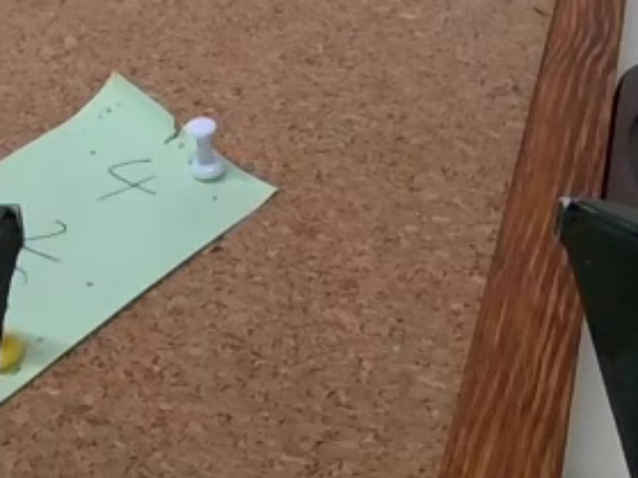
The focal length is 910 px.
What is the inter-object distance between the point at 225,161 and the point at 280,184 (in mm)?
13

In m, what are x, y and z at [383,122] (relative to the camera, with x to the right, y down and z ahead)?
(0.014, -0.027, 0.210)

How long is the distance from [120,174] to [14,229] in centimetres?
9.3

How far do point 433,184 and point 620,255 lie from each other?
0.102m

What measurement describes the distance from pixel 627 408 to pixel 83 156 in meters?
0.132

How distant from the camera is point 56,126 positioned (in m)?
0.200

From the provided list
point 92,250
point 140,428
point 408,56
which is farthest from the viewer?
point 408,56

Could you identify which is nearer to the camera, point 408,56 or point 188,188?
point 188,188

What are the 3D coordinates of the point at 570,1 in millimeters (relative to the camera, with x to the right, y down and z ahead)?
(68, -65, 251)

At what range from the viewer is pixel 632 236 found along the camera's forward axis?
0.307 ft

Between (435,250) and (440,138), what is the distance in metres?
0.035

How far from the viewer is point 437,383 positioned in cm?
16.1

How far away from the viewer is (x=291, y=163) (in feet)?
0.647

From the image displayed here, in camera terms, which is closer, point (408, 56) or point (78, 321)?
point (78, 321)

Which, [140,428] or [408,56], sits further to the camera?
[408,56]

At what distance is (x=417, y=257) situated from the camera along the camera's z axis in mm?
181

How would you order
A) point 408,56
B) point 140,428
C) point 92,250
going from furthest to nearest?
point 408,56 → point 92,250 → point 140,428

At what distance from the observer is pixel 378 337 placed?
0.547 ft

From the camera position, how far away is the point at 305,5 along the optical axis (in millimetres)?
243

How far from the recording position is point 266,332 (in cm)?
16.5

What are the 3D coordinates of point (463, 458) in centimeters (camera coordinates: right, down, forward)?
(2.2, 3.4, 15.0)

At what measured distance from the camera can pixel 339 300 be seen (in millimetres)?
172

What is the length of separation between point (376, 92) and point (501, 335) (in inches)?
2.95
